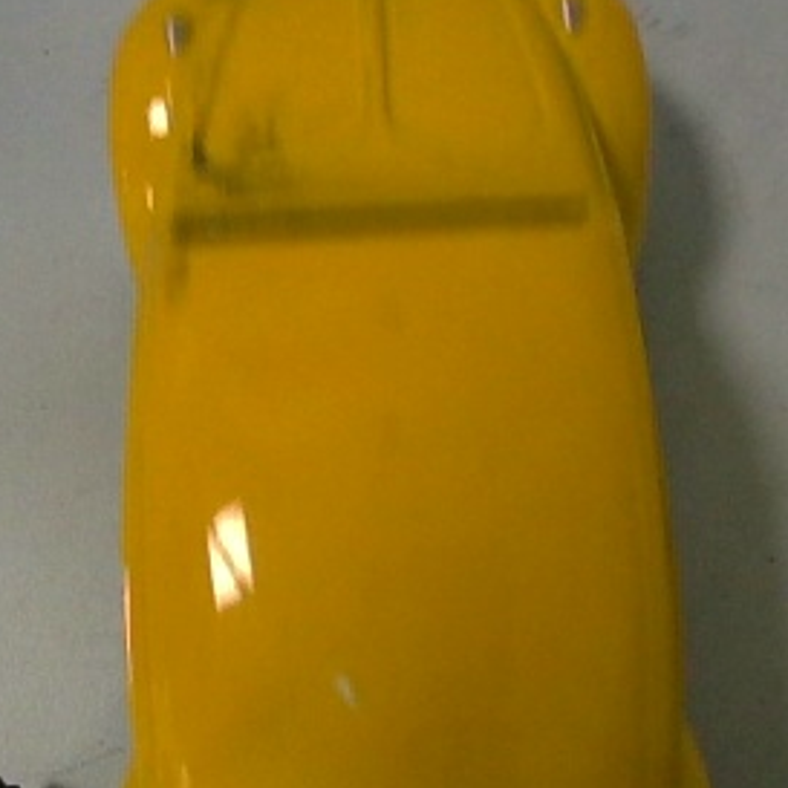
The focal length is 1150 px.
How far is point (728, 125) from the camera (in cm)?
11.8
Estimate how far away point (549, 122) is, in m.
0.085
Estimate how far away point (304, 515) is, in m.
0.075
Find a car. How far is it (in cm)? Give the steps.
Pixel: (405, 610)
Endpoints: (126, 591), (673, 547)
Span in the image = sqrt((673 - 126)^2 + (591 - 547)^2) = 549 px
Real span ≈ 3.8 cm
Distance = focal length * real span / span in the image = 1150 * 3.8 / 549 = 8.0 cm
